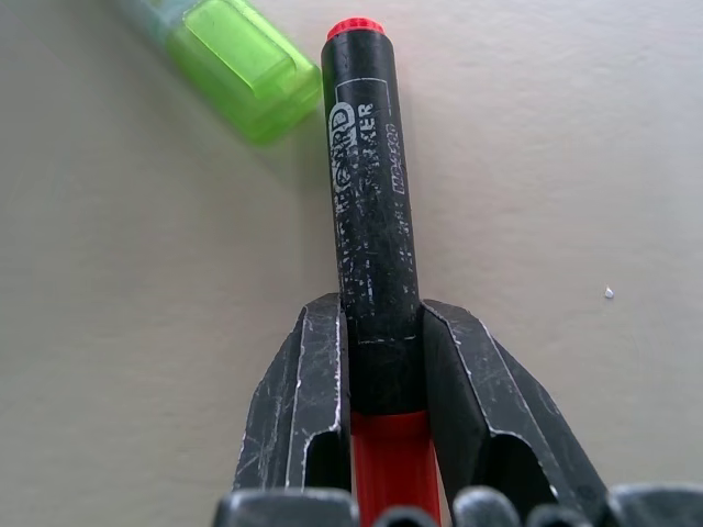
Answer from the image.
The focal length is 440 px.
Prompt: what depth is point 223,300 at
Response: Around 4.3 inches

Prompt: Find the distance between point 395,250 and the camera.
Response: Around 3.6 inches

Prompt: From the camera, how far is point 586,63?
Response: Around 5.1 inches

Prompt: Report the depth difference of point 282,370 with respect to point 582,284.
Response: Around -1.8 inches

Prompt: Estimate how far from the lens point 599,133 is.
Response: Around 4.9 inches

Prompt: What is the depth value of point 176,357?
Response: Around 4.1 inches

